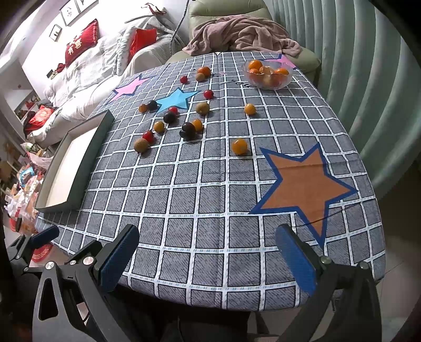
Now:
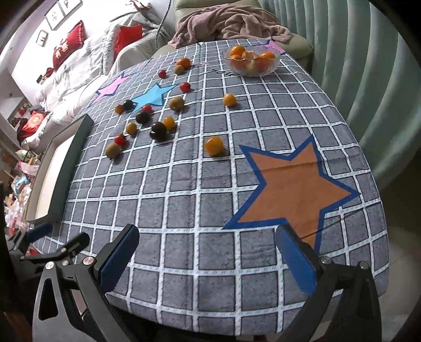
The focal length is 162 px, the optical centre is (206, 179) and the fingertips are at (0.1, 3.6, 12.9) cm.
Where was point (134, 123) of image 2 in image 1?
[162, 122]
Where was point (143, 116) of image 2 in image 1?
[170, 117]
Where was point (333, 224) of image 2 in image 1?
[336, 213]
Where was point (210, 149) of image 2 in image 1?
[236, 149]
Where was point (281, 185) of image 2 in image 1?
[294, 181]
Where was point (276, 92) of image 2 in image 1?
[289, 105]
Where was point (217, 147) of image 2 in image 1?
[243, 148]
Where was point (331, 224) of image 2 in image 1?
[334, 213]
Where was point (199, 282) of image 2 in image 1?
[229, 259]
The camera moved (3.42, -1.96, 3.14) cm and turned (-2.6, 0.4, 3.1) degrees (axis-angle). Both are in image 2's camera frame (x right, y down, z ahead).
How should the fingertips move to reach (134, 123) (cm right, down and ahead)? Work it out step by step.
In image 1: (162, 122)
Lens distortion: too large to triangulate
Depth: about 25.4 cm
Right of the camera: about -12.7 cm
Down from the camera: about -9.9 cm
From the fingertips = (right, down, depth) - fingertips = (-12.7, -9.9, 25.4) - (0.1, 3.6, 12.9) = (-12.8, -13.5, 12.5) cm
Would the fingertips close on that exact spot? no
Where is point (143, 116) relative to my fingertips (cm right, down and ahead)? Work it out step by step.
In image 1: (170, 117)
Lens distortion: too large to triangulate
Depth: about 25.7 cm
Right of the camera: about -11.2 cm
Down from the camera: about -11.2 cm
From the fingertips = (right, down, depth) - fingertips = (-11.2, -11.2, 25.7) - (0.1, 3.6, 12.9) = (-11.3, -14.8, 12.8) cm
Would the fingertips close on that exact spot? no
